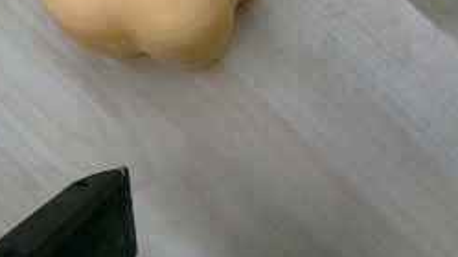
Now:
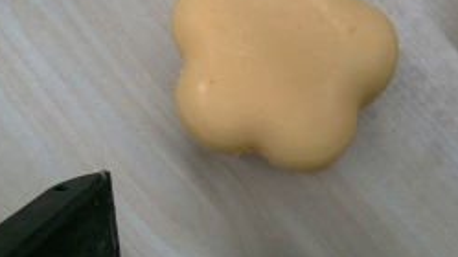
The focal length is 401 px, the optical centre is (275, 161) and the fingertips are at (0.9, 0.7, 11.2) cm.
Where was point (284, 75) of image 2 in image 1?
out of view
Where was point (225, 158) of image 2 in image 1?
[114, 64]
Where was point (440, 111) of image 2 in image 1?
[332, 2]
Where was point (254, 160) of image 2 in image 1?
[145, 66]
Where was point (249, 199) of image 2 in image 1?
[147, 107]
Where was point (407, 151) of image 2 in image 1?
[302, 45]
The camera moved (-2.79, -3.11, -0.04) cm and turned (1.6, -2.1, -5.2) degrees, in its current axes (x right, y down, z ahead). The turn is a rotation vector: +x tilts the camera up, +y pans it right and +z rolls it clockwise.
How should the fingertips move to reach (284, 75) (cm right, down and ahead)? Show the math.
Same point in image 1: out of view, so can't triangulate
Depth by eye ≈ 10.3 cm
Right of the camera = (x - centre x) * depth / focal length = (284 - 275) * 10.3 / 401 = 0.2 cm
Down from the camera = (y - centre y) * depth / focal length = (75 - 161) * 10.3 / 401 = -2.2 cm
Offset = (right, down, depth) - fingertips = (0.2, -2.2, 10.3) - (0.9, 0.7, 11.2) = (-0.7, -2.9, -0.9) cm
Would closing now pinch that exact spot? no
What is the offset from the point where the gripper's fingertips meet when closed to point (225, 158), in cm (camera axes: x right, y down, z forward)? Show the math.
Same point in image 1: (114, 64)
Lens distortion: small
Corrected for the turn = (114, 64) rotated by (-1.6, 2.1, 5.2) degrees = (141, 64)
Disparity in y = 64 - 158 = -94 px
Pixels from centre = 64 - 161 = -97 px
Depth = (focal length * move down - pixels from centre * move ahead) / disparity = (401 * (-3.11) - (-97) * (-0.04)) / (-94) = (-1247.11 - 3.88) / (-94) = -1250.99 / (-94) = 13.3 cm
Right of the camera = (x - centre x) * depth / focal length = (225 - 275) * 13.3 / 401 = -1.7 cm
Down from the camera = (y - centre y) * depth / focal length = (158 - 161) * 13.3 / 401 = -0.1 cm
Offset = (right, down, depth) - fingertips = (-1.7, -0.1, 13.3) - (0.9, 0.7, 11.2) = (-2.6, -0.8, 2.1) cm
Would closing now pinch that exact spot? no
